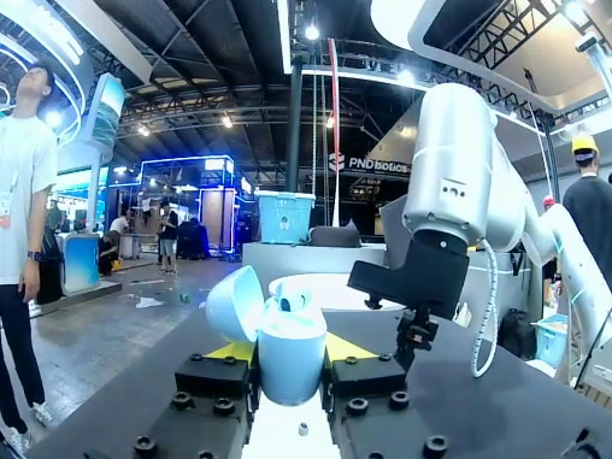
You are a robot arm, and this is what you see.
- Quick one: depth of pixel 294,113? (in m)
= 2.93
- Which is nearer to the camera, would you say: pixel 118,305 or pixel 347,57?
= pixel 118,305
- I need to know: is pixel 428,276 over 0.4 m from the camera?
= No.
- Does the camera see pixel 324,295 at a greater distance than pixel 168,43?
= No.
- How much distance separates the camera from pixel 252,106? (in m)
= 5.80
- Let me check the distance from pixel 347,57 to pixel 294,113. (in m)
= 1.08
